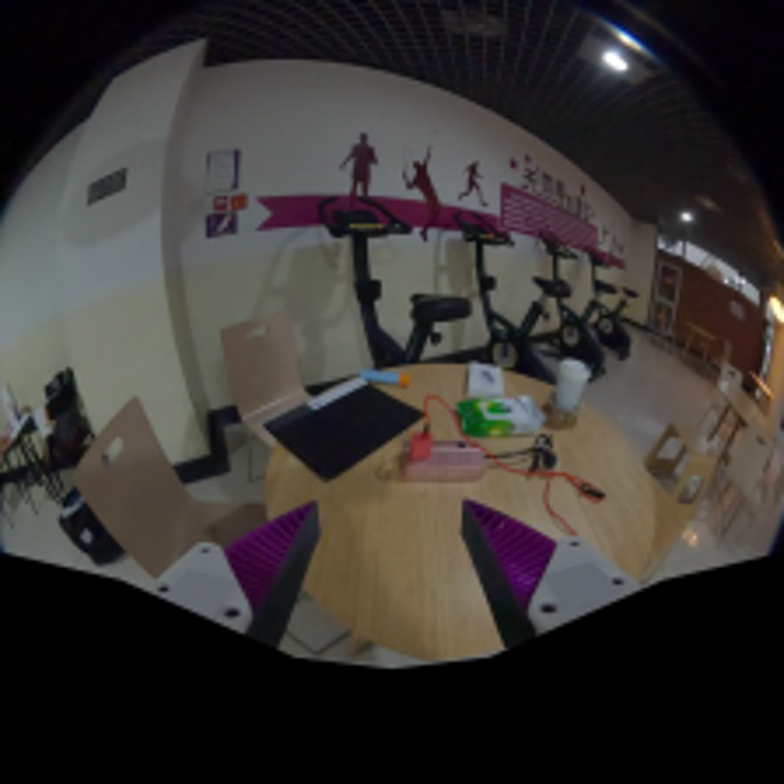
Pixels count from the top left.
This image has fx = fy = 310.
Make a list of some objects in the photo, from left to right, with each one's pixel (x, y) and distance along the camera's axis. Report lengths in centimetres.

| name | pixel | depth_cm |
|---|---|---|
| wooden chair | [260, 358] | 133.7 |
| black mat | [330, 439] | 65.5 |
| black exercise bike | [379, 222] | 163.4 |
| pink power strip | [449, 460] | 57.0 |
| green wipes pack | [484, 418] | 69.2 |
| white box | [484, 383] | 86.9 |
| black exercise bike | [509, 344] | 226.1 |
| plastic cup | [572, 386] | 69.8 |

